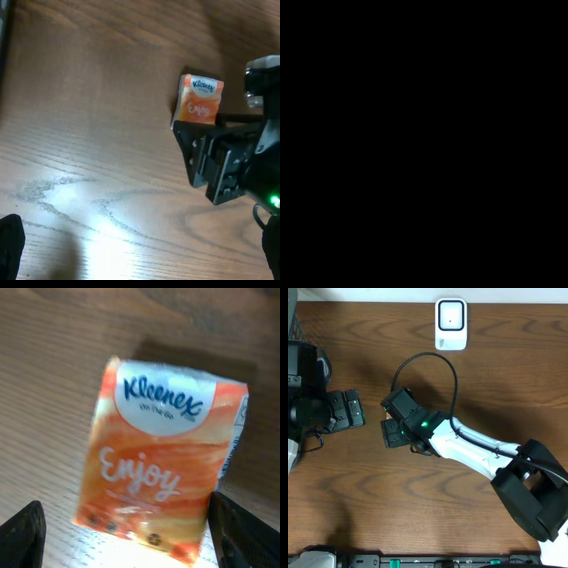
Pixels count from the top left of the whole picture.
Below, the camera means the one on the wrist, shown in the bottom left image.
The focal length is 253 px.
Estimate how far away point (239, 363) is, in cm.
10.8
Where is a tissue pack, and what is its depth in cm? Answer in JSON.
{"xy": [164, 467], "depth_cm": 8.9}
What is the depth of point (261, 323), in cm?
10.5
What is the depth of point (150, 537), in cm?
9.5
